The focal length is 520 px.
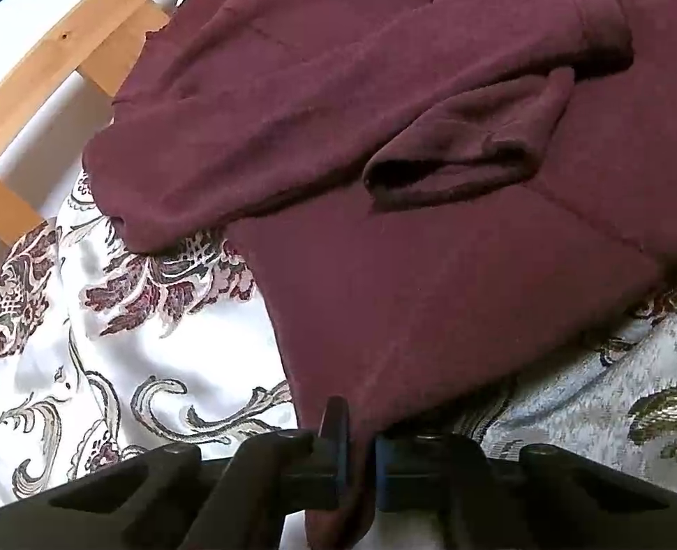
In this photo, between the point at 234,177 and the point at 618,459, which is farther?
the point at 234,177

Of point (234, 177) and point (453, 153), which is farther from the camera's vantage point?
point (234, 177)

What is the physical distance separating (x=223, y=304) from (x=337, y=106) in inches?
4.46

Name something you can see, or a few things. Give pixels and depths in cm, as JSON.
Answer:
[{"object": "maroon long-sleeved garment", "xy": [424, 100], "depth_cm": 21.4}, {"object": "curved wooden bed rail", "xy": [4, 85], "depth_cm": 41.8}]

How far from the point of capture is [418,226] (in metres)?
0.198

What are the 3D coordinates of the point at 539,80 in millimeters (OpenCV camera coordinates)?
(81, -80, 191)

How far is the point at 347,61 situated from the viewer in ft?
0.834

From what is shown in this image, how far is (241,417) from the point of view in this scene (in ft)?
0.684

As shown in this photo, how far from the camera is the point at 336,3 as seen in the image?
1.100 ft

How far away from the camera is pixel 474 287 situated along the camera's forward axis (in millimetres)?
160

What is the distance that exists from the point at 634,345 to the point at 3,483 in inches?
13.70

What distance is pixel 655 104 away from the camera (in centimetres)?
16.0

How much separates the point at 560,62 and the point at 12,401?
1.340 feet

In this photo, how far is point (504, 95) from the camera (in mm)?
192

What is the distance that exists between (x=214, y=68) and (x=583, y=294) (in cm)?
31.3

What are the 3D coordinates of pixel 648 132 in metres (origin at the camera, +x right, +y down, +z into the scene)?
(0.109, -0.052, 0.156)

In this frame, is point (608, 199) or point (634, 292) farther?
point (608, 199)

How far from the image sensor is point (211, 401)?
0.220 metres
